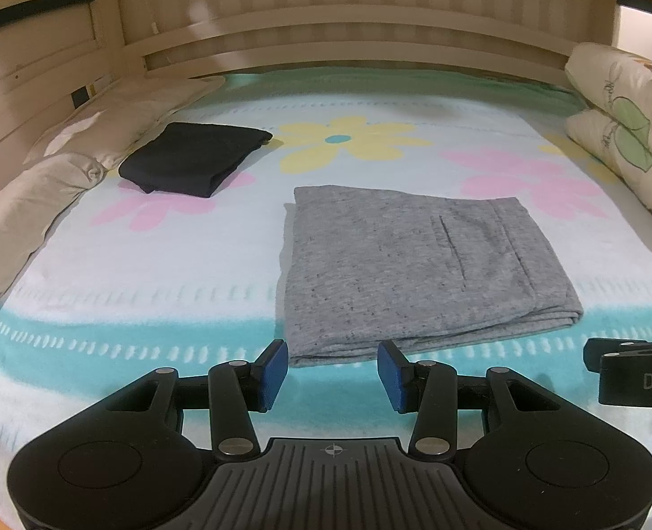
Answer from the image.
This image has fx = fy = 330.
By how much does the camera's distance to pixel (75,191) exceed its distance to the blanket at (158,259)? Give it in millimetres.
198
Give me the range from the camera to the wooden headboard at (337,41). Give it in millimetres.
978
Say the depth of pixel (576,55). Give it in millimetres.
509
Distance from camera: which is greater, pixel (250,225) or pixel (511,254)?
pixel (250,225)
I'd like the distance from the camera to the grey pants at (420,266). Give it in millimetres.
276
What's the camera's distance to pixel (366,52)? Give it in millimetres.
986
